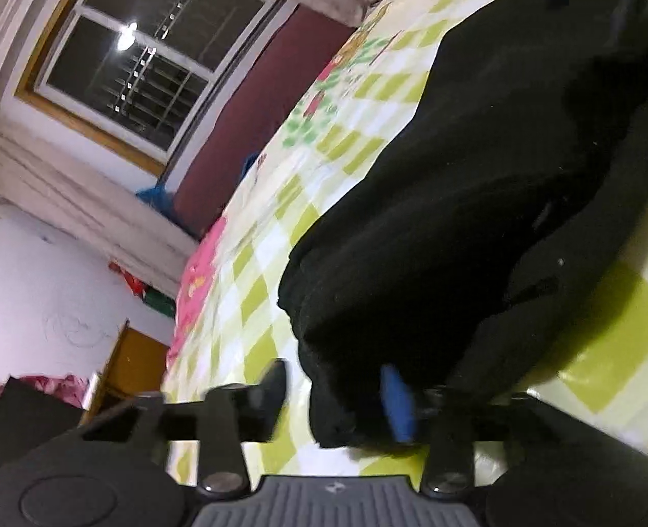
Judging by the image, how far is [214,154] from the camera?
2.112m

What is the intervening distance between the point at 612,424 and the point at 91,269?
8.605 ft

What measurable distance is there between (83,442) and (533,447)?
0.094 meters

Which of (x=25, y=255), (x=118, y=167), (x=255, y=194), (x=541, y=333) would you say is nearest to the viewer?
(x=541, y=333)

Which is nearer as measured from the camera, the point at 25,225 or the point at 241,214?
the point at 241,214

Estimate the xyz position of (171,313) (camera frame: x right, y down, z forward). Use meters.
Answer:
(-0.997, 0.317, 2.348)

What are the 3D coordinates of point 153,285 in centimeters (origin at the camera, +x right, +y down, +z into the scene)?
(-107.4, 13.1, 223.6)

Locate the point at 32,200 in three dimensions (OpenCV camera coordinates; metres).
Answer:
(-1.932, -0.434, 1.968)

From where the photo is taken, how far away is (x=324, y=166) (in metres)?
0.501

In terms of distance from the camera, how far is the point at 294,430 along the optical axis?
25.4 cm

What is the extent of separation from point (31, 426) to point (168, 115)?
1989 mm

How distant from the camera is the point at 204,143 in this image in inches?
83.61

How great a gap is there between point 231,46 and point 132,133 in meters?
0.867

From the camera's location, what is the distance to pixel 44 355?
4.859 ft

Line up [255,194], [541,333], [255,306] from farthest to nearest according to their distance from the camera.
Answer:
1. [255,194]
2. [255,306]
3. [541,333]

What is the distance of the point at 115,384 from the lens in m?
1.177

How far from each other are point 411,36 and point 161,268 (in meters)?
2.076

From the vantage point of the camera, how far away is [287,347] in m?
0.324

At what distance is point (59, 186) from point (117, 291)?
80.0 cm

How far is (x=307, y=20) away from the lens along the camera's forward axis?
5.988ft

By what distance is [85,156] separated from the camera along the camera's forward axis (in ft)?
6.863

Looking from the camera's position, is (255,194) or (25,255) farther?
(25,255)

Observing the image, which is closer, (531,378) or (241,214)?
(531,378)
